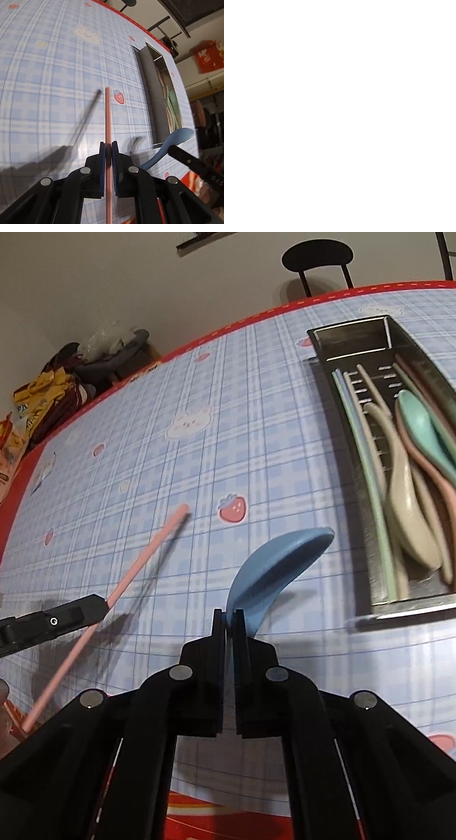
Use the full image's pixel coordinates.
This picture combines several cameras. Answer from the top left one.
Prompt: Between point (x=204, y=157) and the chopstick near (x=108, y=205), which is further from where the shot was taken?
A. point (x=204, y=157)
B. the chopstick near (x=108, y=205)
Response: A

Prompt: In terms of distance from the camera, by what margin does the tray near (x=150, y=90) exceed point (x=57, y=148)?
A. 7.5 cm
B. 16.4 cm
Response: B

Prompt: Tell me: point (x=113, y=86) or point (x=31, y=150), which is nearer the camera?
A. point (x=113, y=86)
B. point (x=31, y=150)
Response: B

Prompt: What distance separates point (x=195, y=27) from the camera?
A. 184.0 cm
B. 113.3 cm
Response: B

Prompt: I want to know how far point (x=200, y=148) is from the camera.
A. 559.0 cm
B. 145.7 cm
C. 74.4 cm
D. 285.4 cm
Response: D

